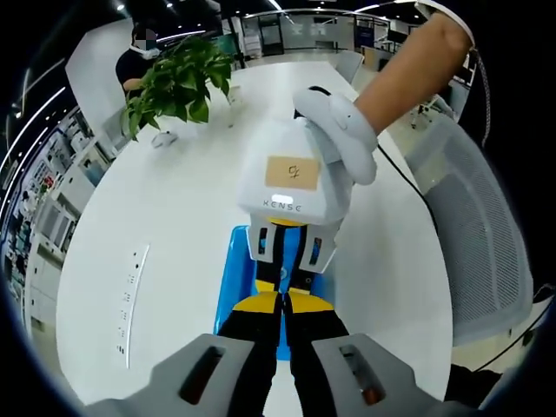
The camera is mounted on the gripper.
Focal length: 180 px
Q1. Distance of the spot at 343,106 from the lens?
(A) 7.0 cm
(B) 3.2 cm
(C) 15.1 cm
(D) 32.6 cm
A1. A

Q2. I'm wondering how far the spot at 314,183 is from the spot at 343,106.
(A) 2.1 cm
(B) 3.9 cm
(C) 7.3 cm
A2. B

Q3. Tell me which of the spot at 314,183 and the spot at 254,61 is more distant from the lens.
(A) the spot at 254,61
(B) the spot at 314,183
A3. A

Q4. Range to the spot at 344,283?
(A) 23.7 cm
(B) 10.5 cm
(C) 15.8 cm
A4. A

Q5. What is the distance between the camera and the spot at 279,234?
(A) 11.7 cm
(B) 16.9 cm
(C) 8.1 cm
A5. B

Q6. I want to know how far the spot at 433,148 is from the camera.
(A) 17.0 cm
(B) 29.2 cm
(C) 50.3 cm
(D) 9.9 cm
A6. B

